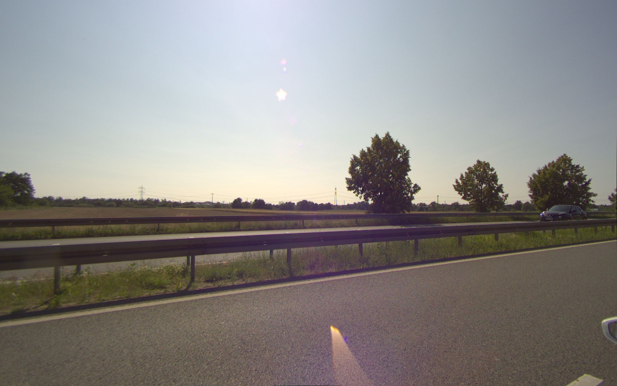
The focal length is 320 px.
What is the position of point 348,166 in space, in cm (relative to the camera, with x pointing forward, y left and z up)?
(2815, -331, 247)

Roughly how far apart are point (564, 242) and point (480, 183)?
2713cm

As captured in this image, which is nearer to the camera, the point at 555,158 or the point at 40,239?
the point at 40,239

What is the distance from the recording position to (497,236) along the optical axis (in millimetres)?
11032

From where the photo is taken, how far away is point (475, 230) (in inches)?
386

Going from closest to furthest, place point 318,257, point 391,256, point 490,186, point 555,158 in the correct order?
point 318,257 < point 391,256 < point 490,186 < point 555,158

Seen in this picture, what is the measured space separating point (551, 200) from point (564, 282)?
45839mm

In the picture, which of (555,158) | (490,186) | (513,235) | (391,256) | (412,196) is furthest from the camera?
(555,158)

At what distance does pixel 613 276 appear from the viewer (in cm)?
626

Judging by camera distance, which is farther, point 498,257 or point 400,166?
point 400,166

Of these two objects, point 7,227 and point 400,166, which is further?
point 400,166

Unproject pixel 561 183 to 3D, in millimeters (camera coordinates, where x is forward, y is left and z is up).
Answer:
(42437, -33648, 1525)

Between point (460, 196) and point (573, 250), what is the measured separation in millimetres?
28041

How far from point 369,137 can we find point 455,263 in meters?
21.6

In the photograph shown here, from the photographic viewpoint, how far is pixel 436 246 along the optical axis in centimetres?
923

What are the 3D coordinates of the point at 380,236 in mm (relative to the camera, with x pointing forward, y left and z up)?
(7821, -1711, -980)

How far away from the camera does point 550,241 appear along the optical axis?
11.4 meters

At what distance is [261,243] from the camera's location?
20.4 feet

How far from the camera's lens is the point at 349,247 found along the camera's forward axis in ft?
26.4

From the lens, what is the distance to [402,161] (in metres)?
26.6

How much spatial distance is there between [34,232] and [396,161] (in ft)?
75.6

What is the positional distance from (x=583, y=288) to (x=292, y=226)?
44.7 ft

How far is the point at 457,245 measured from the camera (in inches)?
355
